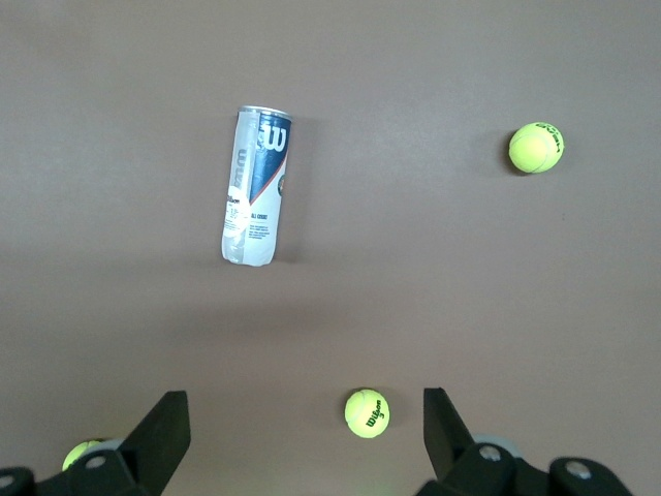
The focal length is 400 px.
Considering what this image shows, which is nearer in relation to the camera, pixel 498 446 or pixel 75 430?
pixel 498 446

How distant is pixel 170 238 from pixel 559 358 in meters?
0.632

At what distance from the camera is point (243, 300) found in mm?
628

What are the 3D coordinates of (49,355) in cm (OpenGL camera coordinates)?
(-47.3, -17.7, -65.9)

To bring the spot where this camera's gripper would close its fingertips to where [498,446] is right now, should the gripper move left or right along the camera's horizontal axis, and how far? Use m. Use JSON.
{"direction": "right", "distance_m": 0.056}

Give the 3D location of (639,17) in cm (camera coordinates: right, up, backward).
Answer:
(41.5, 31.5, -53.8)

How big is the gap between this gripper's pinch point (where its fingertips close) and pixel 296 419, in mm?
540

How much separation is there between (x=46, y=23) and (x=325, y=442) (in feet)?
2.524

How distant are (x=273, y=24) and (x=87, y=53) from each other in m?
0.278

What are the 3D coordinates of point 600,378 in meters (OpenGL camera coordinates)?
(0.418, -0.202, -0.618)

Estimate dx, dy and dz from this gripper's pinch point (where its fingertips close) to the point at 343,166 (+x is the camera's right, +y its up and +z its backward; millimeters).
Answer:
(26, 182, -426)

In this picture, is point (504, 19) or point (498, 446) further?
point (504, 19)

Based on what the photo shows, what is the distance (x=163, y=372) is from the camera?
65.4 cm

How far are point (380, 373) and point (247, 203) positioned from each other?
338mm

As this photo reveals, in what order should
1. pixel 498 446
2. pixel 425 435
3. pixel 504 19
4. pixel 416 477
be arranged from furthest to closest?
pixel 416 477, pixel 504 19, pixel 425 435, pixel 498 446

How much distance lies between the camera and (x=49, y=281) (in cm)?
63.9

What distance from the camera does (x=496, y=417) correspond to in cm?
63.8

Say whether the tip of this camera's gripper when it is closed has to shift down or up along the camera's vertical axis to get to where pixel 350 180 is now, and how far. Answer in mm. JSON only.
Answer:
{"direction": "up", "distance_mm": 162}

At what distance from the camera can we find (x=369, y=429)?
588 mm

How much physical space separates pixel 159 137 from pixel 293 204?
224mm

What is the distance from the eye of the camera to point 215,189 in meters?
0.604

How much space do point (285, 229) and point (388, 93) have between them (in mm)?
249

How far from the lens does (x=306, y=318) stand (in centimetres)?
62.8

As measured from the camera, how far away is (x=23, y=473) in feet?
0.323

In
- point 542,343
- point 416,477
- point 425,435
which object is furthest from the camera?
point 416,477

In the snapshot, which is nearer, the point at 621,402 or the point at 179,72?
the point at 179,72

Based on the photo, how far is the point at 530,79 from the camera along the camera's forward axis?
557 mm
